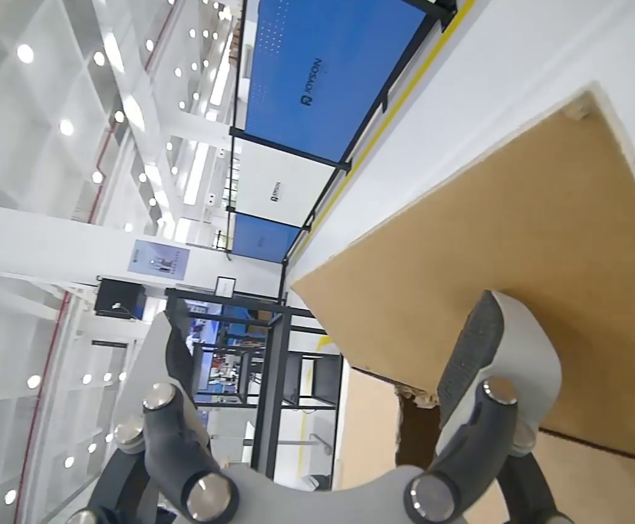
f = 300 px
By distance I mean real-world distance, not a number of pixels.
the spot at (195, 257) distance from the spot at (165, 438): 390 cm
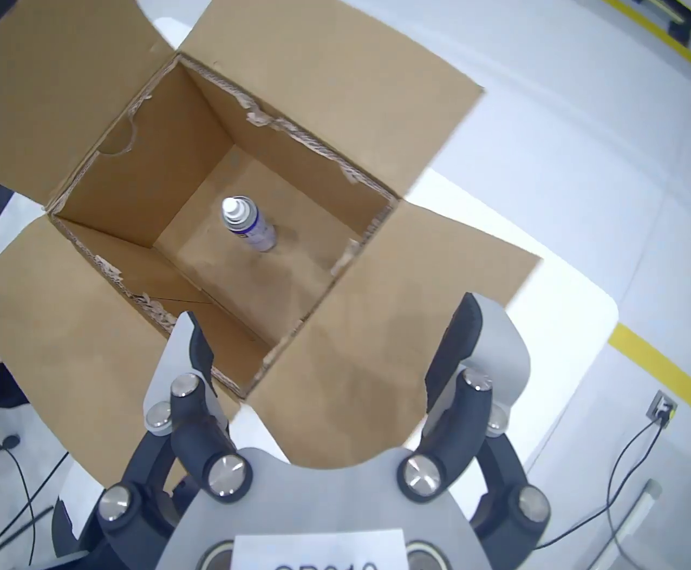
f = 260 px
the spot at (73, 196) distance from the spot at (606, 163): 177 cm
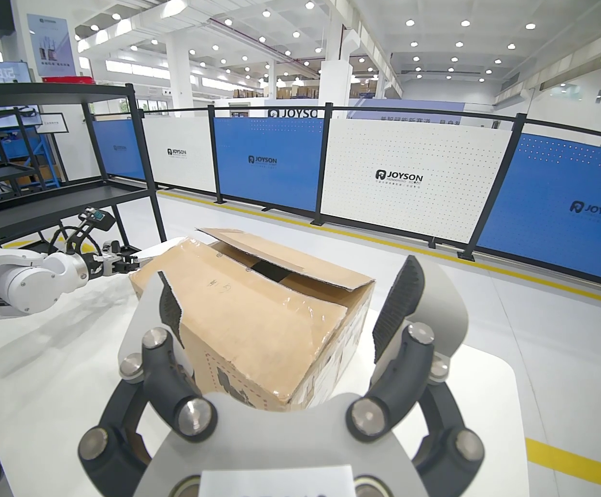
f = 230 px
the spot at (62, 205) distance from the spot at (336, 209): 225 cm
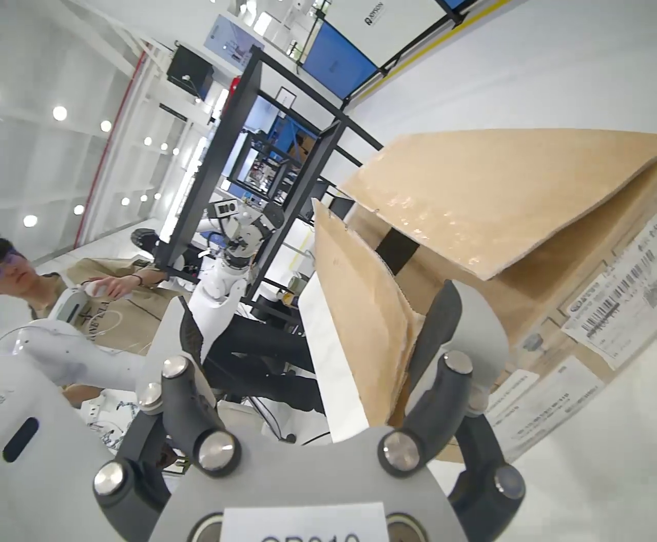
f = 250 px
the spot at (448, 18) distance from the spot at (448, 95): 102 cm
